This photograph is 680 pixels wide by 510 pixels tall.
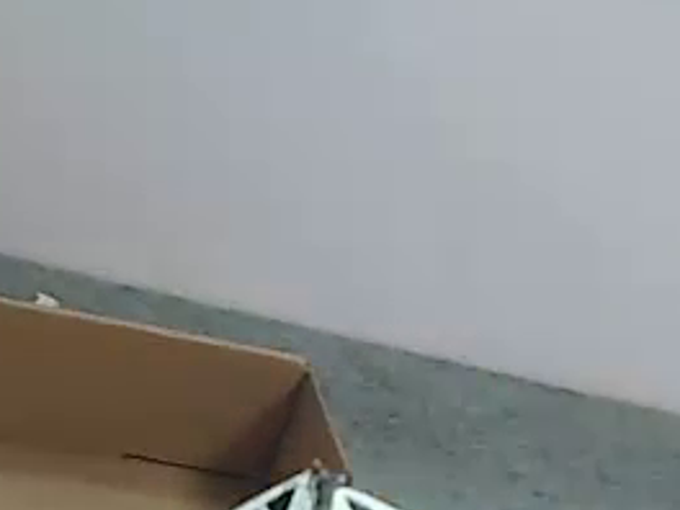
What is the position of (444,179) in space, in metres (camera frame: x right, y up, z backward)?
(0.046, 0.034, -0.515)

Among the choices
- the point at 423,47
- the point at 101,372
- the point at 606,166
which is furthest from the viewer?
the point at 606,166

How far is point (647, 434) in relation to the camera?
57.2cm

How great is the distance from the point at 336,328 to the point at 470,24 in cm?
15.0

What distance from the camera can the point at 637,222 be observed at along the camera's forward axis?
55.0 centimetres

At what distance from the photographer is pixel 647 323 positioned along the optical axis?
578 millimetres

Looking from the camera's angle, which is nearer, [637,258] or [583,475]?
[583,475]

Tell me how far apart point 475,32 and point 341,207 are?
9.3 cm

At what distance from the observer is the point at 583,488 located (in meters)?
0.497

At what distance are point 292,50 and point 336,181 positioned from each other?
0.061 meters

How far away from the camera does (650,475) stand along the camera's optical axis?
53.3 centimetres

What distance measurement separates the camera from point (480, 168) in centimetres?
51.7

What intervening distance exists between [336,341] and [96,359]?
178 millimetres

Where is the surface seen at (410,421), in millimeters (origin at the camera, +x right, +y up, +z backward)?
(30, -70, -489)

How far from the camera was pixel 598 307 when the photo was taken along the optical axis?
567mm

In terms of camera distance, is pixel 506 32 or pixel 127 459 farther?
pixel 506 32

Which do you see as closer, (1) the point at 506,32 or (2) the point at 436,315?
(1) the point at 506,32

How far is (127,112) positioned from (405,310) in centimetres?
15.8

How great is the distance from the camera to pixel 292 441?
391 mm

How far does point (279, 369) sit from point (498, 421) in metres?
0.165

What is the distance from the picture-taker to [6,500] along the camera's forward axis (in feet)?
1.155

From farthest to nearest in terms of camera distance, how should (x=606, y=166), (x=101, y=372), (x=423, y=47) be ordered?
(x=606, y=166), (x=423, y=47), (x=101, y=372)

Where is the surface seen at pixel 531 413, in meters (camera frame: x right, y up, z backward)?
(0.091, -0.075, -0.543)
